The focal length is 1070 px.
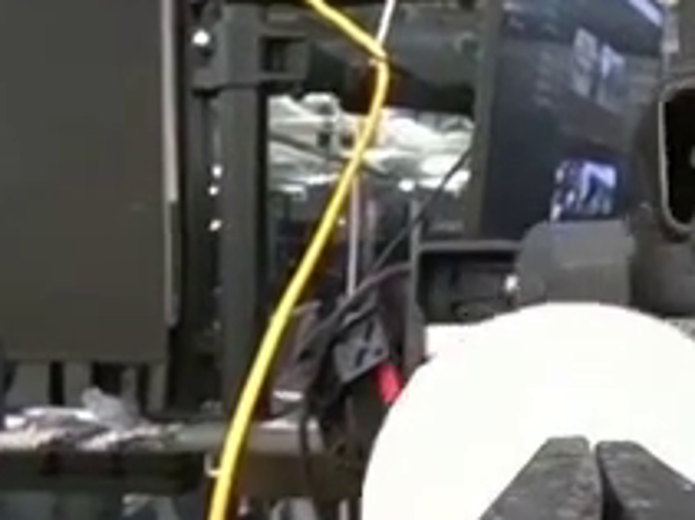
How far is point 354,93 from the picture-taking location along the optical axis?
1107mm

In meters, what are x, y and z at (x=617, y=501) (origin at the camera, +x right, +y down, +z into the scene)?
(0.023, 0.020, 0.086)

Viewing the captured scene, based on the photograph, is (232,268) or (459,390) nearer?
(459,390)

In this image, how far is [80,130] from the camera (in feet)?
9.837

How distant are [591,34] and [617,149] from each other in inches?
7.08

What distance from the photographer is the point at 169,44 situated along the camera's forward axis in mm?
2958

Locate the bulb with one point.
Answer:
(564,419)

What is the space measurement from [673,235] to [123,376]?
279.5 centimetres

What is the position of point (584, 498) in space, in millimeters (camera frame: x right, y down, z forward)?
(20, 20, 87)

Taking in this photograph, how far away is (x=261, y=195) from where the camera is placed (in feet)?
3.299

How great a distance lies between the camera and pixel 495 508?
8.5cm

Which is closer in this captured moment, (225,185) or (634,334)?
(634,334)

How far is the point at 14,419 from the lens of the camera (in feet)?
6.857

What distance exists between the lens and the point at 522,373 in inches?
5.68

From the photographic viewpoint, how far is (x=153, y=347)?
2.976 m

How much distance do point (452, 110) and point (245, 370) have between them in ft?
1.302

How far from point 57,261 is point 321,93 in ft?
6.882
